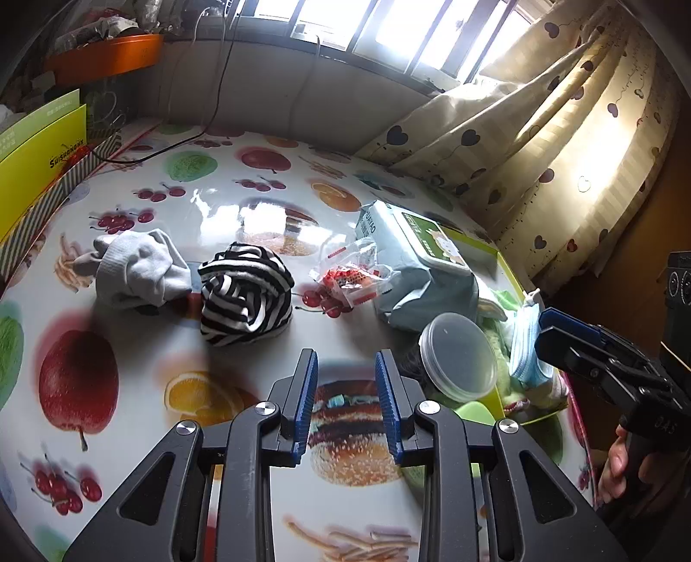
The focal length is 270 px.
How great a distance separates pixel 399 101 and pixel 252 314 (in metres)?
0.565

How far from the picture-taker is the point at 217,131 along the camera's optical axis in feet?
1.342

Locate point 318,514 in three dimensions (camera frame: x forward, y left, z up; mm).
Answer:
(122, 16, -140)

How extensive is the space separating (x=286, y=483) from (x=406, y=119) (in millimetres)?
636

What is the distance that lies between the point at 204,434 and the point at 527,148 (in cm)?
81.3

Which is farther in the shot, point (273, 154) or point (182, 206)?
point (273, 154)

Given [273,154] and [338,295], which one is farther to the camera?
[273,154]

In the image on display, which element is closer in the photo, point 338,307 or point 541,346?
point 541,346

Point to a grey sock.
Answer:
[138,268]

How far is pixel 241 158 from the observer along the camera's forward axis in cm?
36.2

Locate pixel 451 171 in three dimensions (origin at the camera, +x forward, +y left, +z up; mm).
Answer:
(554, -259, 285)

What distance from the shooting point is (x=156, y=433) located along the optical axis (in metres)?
0.117

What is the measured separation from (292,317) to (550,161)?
2.414 feet

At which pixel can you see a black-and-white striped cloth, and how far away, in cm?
(244,296), 17.4 cm

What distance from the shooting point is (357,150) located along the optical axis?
55.3 cm

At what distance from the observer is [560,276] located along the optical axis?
30.50 inches

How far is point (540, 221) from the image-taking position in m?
0.676

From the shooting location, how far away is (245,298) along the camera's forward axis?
17.3 centimetres

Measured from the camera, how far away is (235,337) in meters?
0.164
